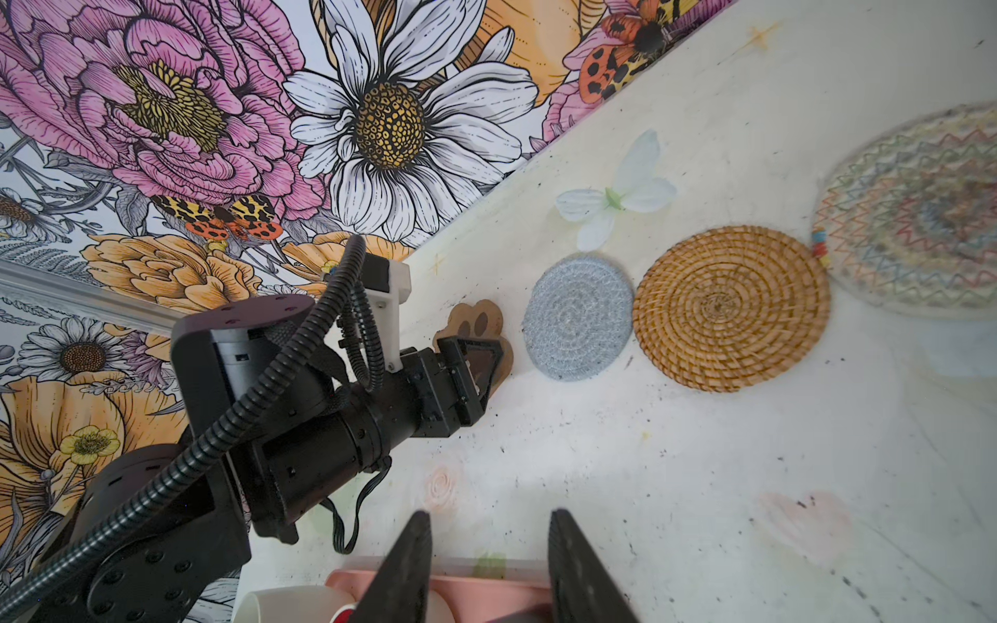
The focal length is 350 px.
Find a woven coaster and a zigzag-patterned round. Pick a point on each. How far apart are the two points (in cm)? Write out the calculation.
Woven coaster: at (732, 303), depth ≈ 22.4 cm
Zigzag-patterned round: at (874, 228), depth ≈ 19.0 cm
Difference across the image ≈ 6.5 cm
Depth difference = 22.4 − 19.0 = 3.4 cm
Distance = √(difference across the image² + depth difference²) = √(6.5² + 3.4²) = 7.3 cm
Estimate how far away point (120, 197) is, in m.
0.469
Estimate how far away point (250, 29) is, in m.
0.318
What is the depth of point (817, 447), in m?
0.183
